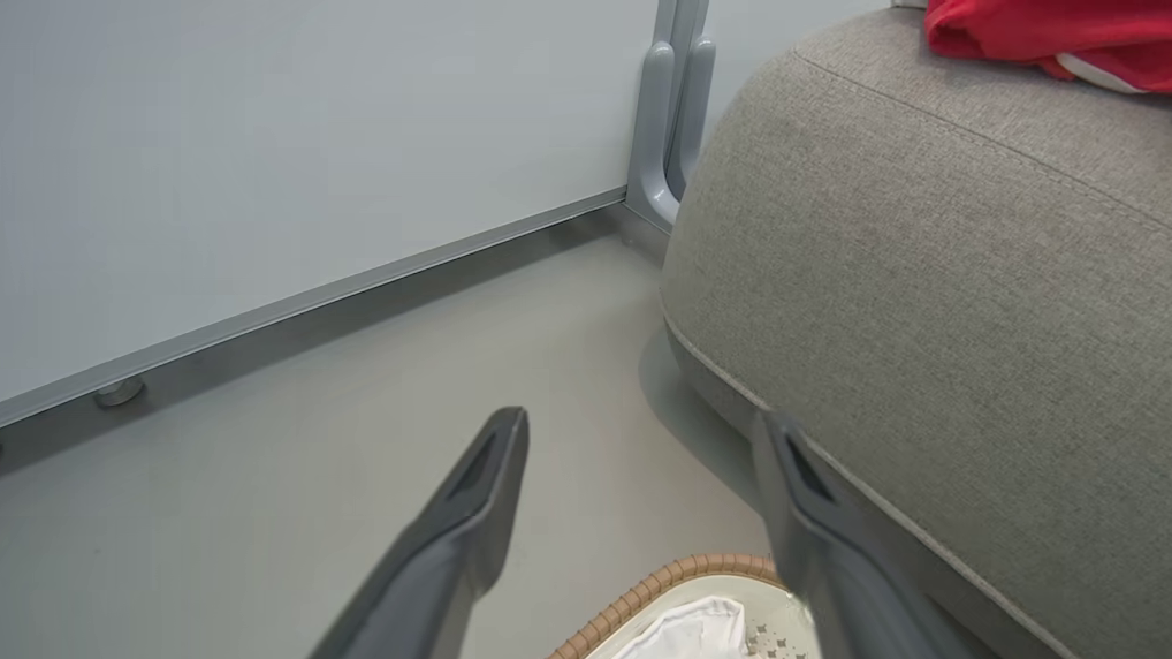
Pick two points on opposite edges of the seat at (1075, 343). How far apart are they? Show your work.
Real size ≈ 33.3 cm
Opposite edges: (981, 639), (1154, 98)
Apparent size = √((1154 − 981)² + (639 − 98)²) = 568 px
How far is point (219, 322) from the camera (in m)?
0.44
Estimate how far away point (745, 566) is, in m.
0.29
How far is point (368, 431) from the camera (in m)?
0.48
